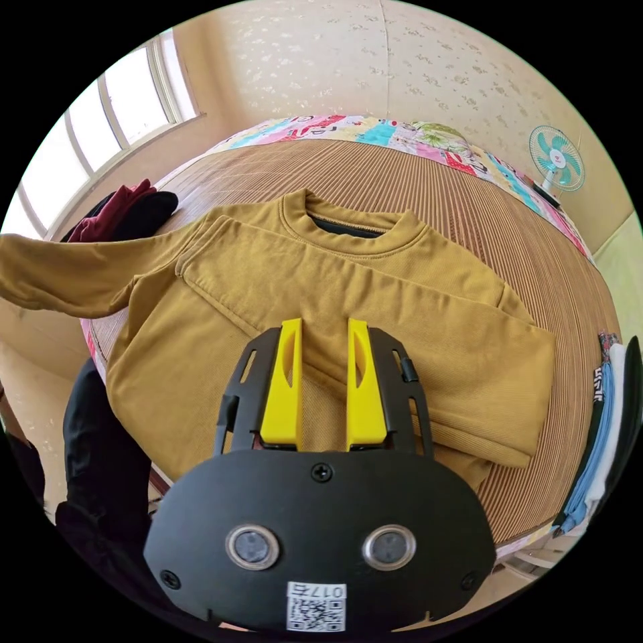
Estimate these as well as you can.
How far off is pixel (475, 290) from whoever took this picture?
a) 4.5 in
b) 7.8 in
b

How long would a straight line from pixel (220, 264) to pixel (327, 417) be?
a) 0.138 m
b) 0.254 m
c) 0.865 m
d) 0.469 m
b

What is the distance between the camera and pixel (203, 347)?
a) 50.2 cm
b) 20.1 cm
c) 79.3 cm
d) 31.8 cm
b

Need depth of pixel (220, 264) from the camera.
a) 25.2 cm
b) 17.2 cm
a

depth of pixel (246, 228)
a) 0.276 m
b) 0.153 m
a

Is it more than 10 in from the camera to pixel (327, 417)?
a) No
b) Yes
a

